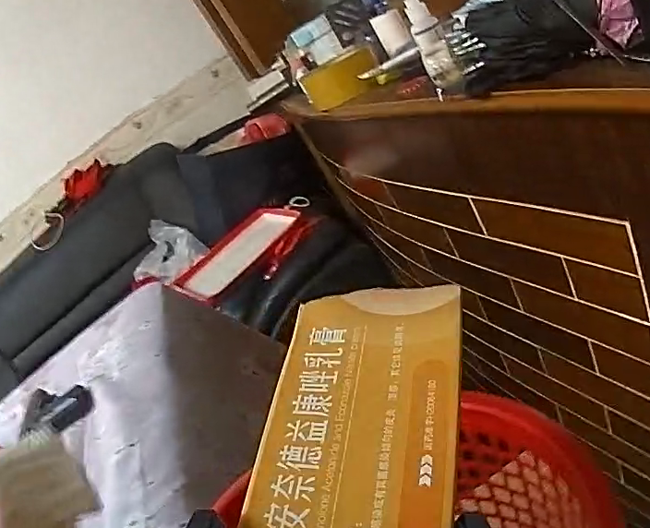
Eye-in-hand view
### Where in the image can you see the red basket?
x=557, y=506

### Which would the camera see as farther away: the pale cloth-covered table at pixel x=159, y=424 or point x=6, y=123?
point x=6, y=123

### Point x=90, y=292 closer than 100 inches to the lens?
yes

### Guess how far point x=138, y=401 is from the lens. (Unit: inches)
19.7 inches

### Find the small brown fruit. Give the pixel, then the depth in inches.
I don't see any small brown fruit in this image.

### Find the yellow cardboard box. Give the pixel, then the depth in inches.
x=353, y=496, 4.4 inches

